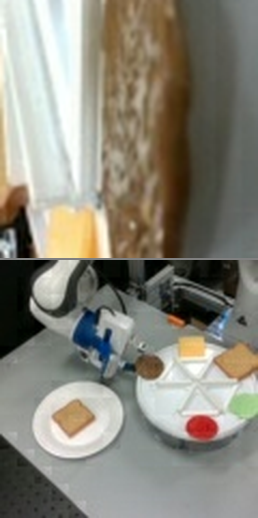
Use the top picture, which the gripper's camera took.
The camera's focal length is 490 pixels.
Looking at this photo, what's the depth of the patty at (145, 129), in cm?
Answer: 5.8 cm
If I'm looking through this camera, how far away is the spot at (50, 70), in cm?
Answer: 15.7 cm
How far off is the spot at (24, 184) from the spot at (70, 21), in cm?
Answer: 11.1 cm
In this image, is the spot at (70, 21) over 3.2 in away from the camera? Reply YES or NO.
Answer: YES
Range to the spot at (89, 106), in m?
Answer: 0.122 m
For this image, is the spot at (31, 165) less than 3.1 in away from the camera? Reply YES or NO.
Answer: NO
